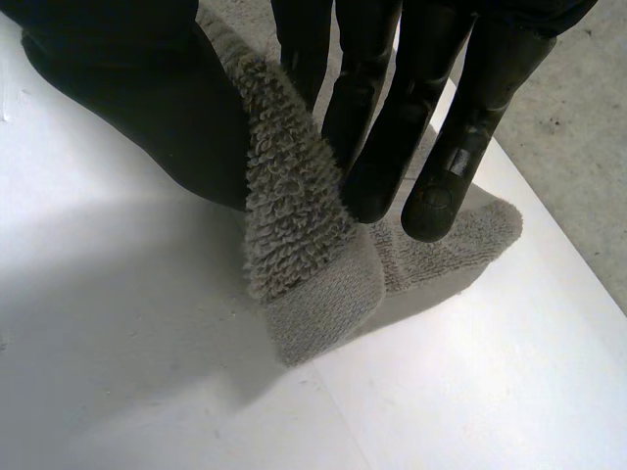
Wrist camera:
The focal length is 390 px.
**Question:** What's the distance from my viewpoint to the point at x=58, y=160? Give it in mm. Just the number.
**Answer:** 154

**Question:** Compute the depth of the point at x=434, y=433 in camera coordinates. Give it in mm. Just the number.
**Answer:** 202

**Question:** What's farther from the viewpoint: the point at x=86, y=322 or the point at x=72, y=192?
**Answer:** point at x=72, y=192

